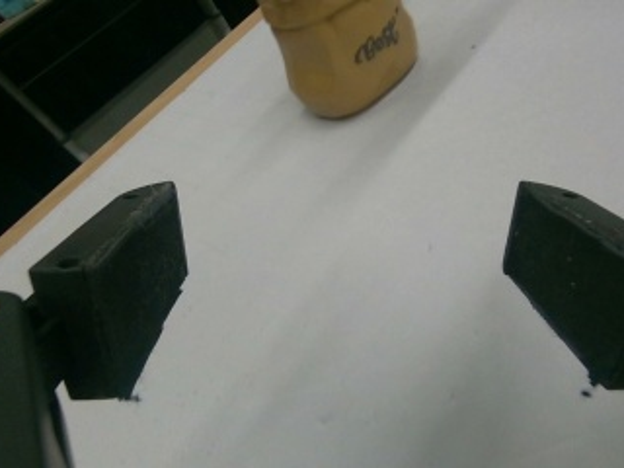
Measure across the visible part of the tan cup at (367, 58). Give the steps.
Physical size ~ 8.0 cm
Edge pixels: (283, 58), (414, 58)
Size in pixels = 414 - 283 = 131 px
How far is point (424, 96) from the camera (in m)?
0.24
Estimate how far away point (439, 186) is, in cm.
19.4
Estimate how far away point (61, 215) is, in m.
0.35
